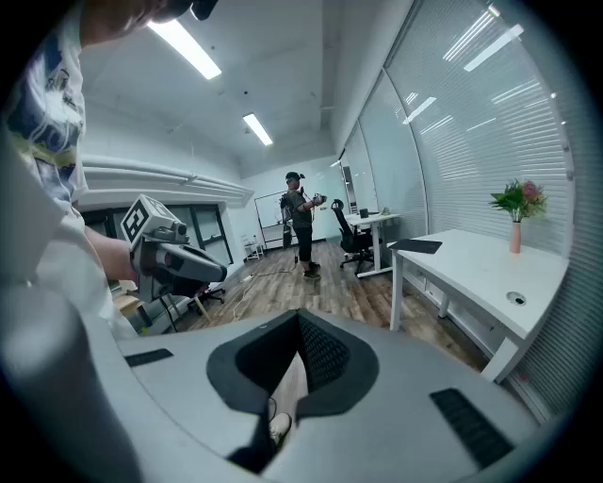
camera to the point at [274, 160] distance pls
Answer in meters. Use a full sentence. The photo places the point at [274, 160] at a depth of 4.37 meters.
The point at [397, 174] further away than the point at [285, 261]? (Y/N) N
How far back from the lens is the point at [389, 195] (meters)? Use a full sentence. Measured from the camera, the point at [389, 195] is 1.73 meters away.
Length of the straight line joining the point at [389, 195] and the point at [274, 160] (meters)? Use a full sentence. The segment joining the point at [389, 195] and the point at [274, 160] has a length of 3.93 meters.
Please estimate how far the point at [397, 174] lies from the point at [225, 170]. Answer in meters. Use a full sentence. Taking depth into account, the point at [397, 174] and the point at [225, 170] are 4.32 meters apart.
Can you tell if the point at [348, 294] is more than 0.8 meters away from the camera? (Y/N) Y
